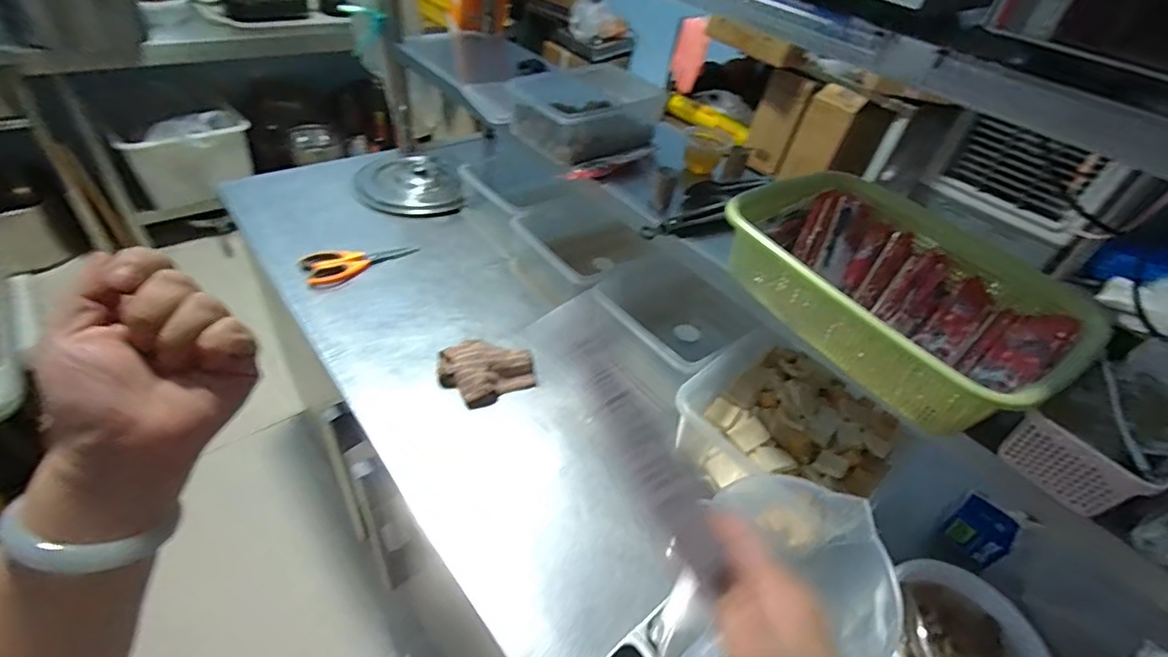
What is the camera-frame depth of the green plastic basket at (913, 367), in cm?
63.6
